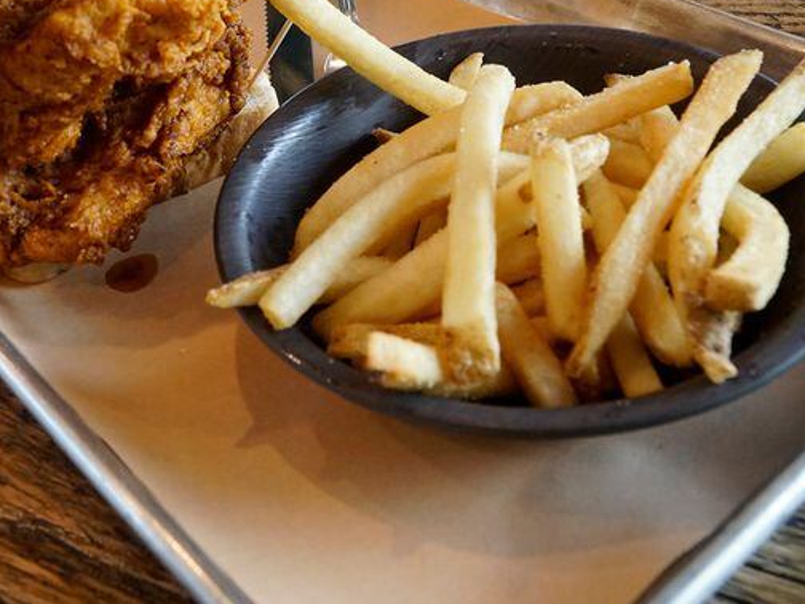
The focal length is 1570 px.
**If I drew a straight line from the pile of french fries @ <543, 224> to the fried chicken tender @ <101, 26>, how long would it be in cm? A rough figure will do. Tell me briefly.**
About 12 centimeters.

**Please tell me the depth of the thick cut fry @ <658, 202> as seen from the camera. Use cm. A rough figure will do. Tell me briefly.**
Roughly 37 centimeters from the viewpoint.

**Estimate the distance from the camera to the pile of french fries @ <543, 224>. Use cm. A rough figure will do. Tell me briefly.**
About 37 centimeters from the camera.

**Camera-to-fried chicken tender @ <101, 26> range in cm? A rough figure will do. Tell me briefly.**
Depth: 41 centimeters.

